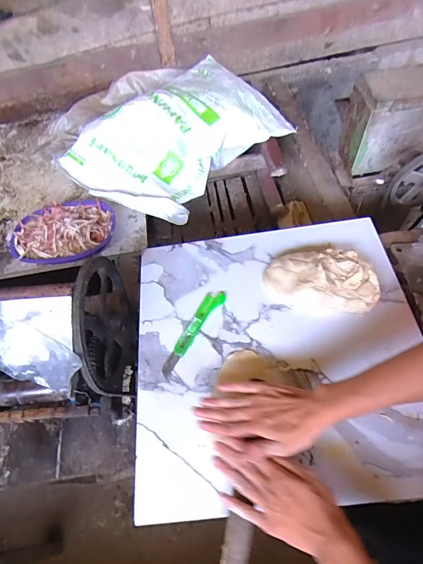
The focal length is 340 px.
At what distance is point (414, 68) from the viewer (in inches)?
35.07

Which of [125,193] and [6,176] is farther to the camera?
[6,176]

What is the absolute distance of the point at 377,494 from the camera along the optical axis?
47.1cm

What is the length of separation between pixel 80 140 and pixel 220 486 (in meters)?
1.002

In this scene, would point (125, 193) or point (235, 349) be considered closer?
point (235, 349)

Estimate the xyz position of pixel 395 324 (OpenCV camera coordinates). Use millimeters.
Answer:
(324, 76, 592)

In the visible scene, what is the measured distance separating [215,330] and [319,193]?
0.661 meters

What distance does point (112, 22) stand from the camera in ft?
4.076

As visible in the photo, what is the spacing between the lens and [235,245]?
2.380 feet

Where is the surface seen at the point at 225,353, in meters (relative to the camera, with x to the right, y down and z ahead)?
(0.025, 0.128, 0.599)

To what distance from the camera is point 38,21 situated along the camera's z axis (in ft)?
3.885

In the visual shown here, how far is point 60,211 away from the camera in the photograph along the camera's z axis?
1.029m

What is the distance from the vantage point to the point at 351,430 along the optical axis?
0.510 meters

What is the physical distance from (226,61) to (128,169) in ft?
2.645

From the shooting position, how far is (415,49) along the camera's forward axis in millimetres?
1503

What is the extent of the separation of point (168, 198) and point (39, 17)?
839 mm

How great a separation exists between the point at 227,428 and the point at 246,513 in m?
0.104

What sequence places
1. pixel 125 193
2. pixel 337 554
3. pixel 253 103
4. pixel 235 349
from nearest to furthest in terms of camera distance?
pixel 337 554, pixel 235 349, pixel 125 193, pixel 253 103

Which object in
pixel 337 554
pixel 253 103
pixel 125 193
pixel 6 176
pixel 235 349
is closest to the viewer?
pixel 337 554

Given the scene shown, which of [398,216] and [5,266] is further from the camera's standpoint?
[398,216]

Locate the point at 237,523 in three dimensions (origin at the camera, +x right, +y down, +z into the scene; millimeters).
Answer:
(34, 317, 442)

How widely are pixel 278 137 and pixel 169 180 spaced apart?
1.341 ft

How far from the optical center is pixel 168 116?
101.1 cm
